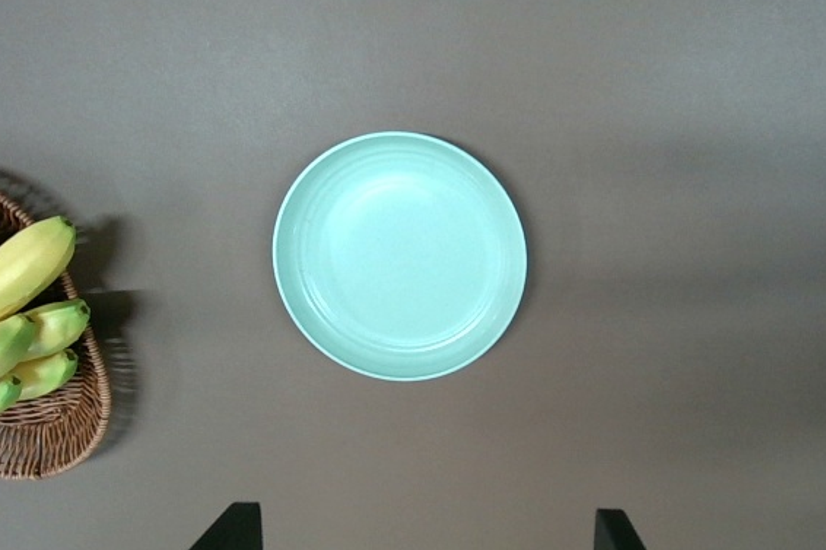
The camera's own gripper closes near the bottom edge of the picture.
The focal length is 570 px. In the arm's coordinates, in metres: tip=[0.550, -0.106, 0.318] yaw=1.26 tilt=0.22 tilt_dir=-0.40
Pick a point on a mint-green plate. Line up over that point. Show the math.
Mint-green plate: at (399, 254)
Spot straight below the gripper: (458, 283)
Gap right in the picture ≈ -0.048 m
Gap up in the picture ≈ 0.025 m
Picture right, in the arm's axes = (cos(yaw), sin(yaw)) = (cos(1.26), sin(1.26)) = (0.306, 0.952)
Picture up, in the arm's axes = (-sin(yaw), cos(yaw)) = (-0.952, 0.306)
Move = gap right × picture right + gap up × picture up = -0.048 × (0.306, 0.952) + 0.025 × (-0.952, 0.306) = (-0.038, -0.038) m
Target = tip + move = (0.550, -0.106) + (-0.038, -0.038) = (0.512, -0.144) m
Length of the move = √((-0.038)² + (-0.038)²) = 0.054 m
Lined up before moving (within 0.02 m)? 0.054 ≥ 0.02, so no
